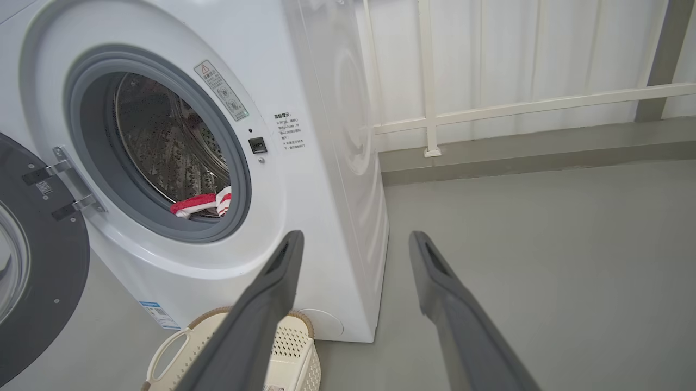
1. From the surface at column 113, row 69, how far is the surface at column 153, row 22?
9.9 centimeters.
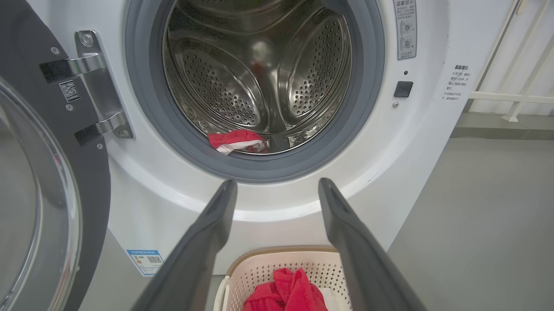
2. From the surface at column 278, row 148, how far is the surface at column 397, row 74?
21.6 centimeters.
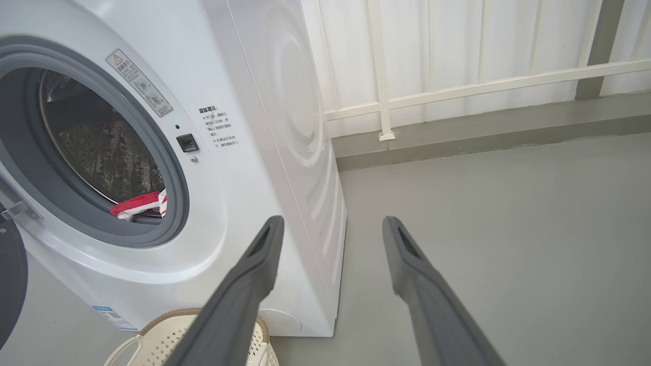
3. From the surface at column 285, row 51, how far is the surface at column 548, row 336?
68.6 centimeters.
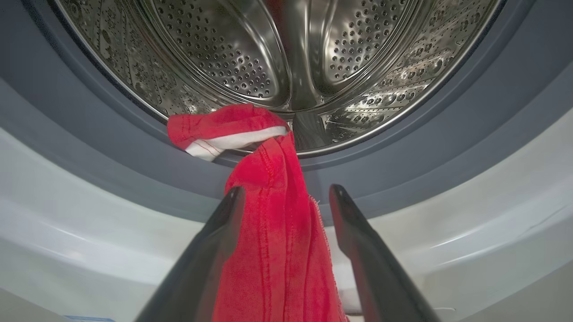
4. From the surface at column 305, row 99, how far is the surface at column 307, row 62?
7.2 centimeters.
